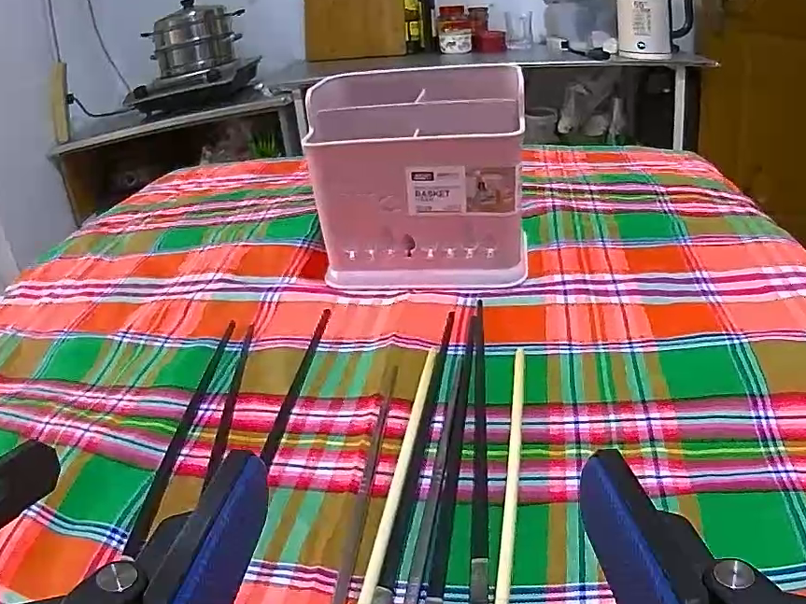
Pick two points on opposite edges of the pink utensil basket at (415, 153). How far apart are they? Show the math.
Real size: about 13.8 cm
Edge pixels: (312, 181), (519, 176)
Apparent size = sqrt((519 - 312)^2 + (181 - 176)^2) = 207 px
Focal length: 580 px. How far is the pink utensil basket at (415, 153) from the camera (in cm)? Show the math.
Distance from the camera = focal length * real size / apparent size = 580 * 13.8 / 207 = 38.7 cm
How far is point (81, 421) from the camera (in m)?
0.300
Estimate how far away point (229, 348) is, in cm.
36.2
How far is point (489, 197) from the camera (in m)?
0.368
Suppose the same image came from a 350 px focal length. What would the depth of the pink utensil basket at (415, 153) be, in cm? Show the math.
Distance from the camera = focal length * real size / apparent size = 350 * 13.8 / 207 = 23.3 cm
